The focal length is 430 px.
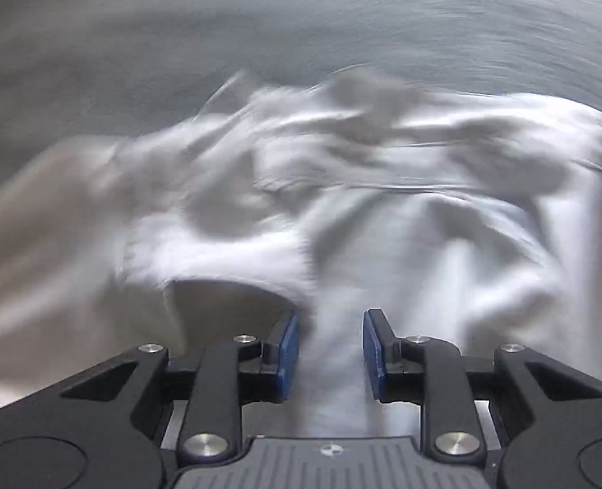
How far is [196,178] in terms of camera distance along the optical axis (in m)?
0.17

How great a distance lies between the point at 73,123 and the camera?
0.23 metres

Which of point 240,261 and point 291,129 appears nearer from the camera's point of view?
point 240,261

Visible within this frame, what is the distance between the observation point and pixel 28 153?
220mm

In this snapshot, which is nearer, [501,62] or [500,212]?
[500,212]

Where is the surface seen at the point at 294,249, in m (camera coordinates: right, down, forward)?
(-0.003, 0.002, 0.157)

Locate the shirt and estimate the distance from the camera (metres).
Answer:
[393,196], 0.189 metres

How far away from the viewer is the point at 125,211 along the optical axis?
169mm

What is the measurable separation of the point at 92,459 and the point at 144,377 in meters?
0.03

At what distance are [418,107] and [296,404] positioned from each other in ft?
0.52

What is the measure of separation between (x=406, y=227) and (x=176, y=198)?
97 mm

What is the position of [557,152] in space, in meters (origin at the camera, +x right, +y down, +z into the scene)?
(0.118, -0.042, 0.170)

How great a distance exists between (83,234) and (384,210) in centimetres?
13.4

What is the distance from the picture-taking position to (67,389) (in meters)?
0.07

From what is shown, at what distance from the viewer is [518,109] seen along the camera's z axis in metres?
0.20

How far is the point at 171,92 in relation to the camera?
9.25 inches

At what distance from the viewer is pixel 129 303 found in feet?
0.50
